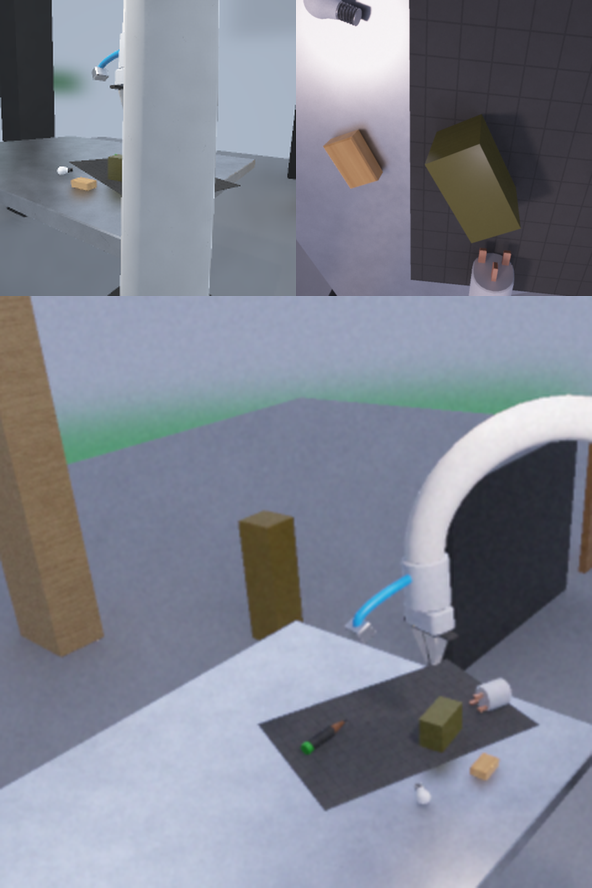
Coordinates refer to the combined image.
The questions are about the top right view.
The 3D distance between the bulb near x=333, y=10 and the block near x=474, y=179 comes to 13.8 centimeters.
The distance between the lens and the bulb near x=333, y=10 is 20.3 centimeters.
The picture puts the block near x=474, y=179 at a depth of 20.7 centimeters.
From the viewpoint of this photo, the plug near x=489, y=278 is 27.6 centimeters away.
